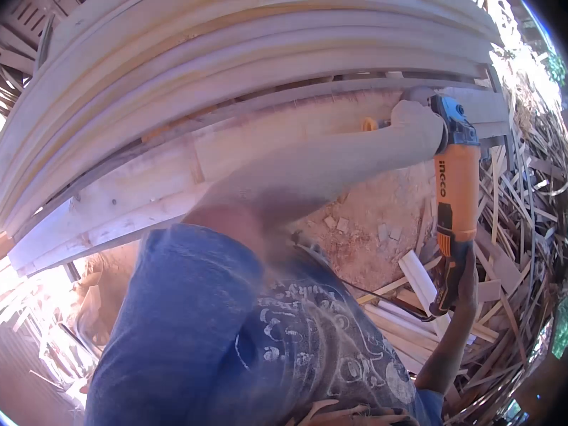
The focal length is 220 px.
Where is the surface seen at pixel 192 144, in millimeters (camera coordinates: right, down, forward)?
(-163, -124, 354)

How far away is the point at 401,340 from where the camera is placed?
133.1 centimetres

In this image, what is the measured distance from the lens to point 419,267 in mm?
1324

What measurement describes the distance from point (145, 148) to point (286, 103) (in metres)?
0.329

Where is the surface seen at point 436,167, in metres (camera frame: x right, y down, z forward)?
(0.280, -0.084, 0.321)

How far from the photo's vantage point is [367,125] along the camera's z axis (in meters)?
0.272

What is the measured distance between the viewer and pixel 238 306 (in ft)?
0.462

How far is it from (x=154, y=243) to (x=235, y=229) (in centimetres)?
6.8

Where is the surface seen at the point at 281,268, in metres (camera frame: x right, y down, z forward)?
(-0.003, 0.086, 0.332)

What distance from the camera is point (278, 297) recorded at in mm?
238

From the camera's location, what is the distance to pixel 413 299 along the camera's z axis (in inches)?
53.00

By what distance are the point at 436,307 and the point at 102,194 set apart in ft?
2.533

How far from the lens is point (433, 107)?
0.967ft

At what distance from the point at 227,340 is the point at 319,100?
38.2cm

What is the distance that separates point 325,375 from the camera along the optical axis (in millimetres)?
143

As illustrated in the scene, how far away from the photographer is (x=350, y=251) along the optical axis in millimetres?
1407
